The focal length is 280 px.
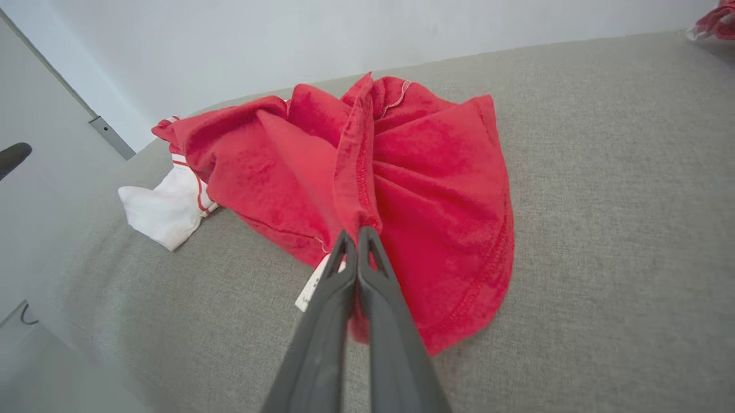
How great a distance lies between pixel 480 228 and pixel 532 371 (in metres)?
0.076

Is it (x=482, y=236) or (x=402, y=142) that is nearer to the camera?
(x=482, y=236)

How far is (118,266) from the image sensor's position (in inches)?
11.30

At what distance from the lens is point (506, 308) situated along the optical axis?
14.2 cm

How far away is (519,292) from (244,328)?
0.172 meters

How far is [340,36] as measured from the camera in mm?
594

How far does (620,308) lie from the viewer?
0.126 m

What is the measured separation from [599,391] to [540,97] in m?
0.231

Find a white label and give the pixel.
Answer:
[312, 284]

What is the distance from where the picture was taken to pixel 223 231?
258 mm

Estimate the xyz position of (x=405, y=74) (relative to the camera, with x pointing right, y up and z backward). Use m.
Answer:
(0.052, 0.210, -0.382)

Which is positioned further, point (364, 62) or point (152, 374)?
point (364, 62)

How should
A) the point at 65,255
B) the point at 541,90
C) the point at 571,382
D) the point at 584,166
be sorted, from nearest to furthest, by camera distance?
the point at 571,382
the point at 584,166
the point at 541,90
the point at 65,255

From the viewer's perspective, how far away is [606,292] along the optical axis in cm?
13.1

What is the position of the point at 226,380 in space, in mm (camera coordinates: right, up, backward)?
(-87, -95, -169)

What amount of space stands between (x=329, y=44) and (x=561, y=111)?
558 mm

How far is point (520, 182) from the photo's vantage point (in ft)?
0.610

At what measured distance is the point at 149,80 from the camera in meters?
0.902
